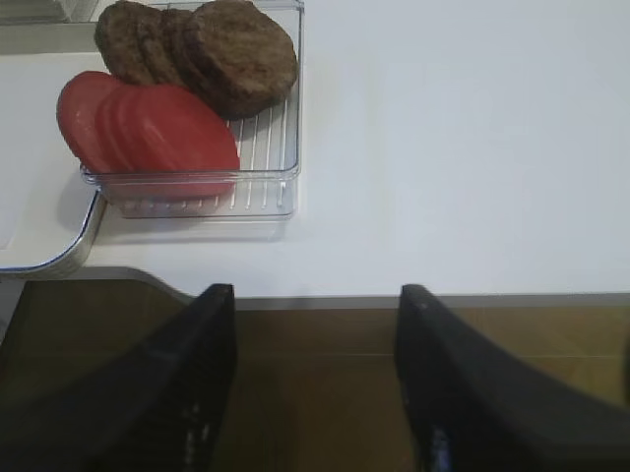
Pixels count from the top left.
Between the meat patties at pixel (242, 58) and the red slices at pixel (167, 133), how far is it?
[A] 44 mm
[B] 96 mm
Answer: B
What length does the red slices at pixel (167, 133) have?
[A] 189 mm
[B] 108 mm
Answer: B
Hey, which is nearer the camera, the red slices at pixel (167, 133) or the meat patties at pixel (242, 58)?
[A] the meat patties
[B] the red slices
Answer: B
